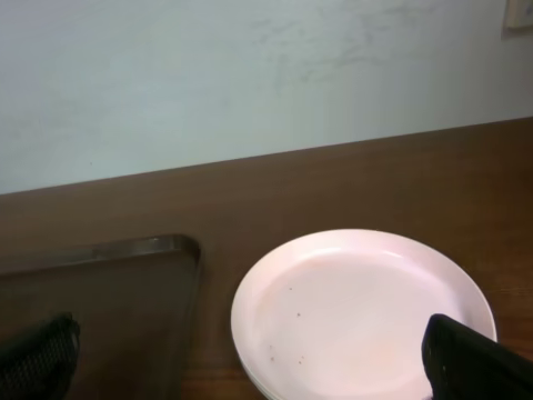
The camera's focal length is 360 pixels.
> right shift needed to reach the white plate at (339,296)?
Yes
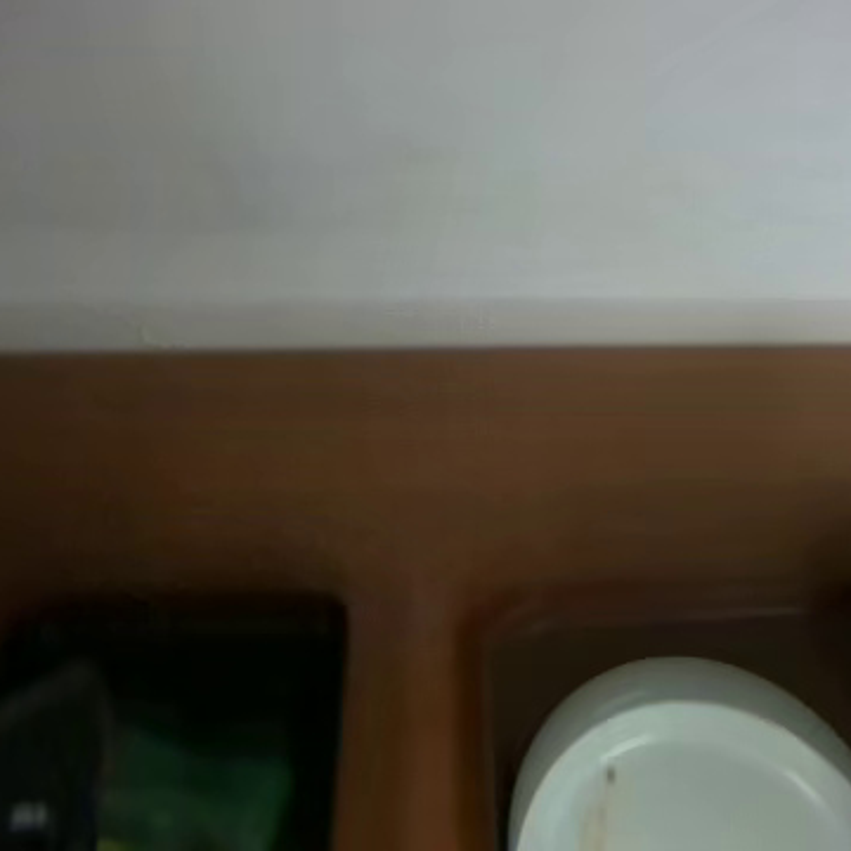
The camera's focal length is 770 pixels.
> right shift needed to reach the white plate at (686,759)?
Yes
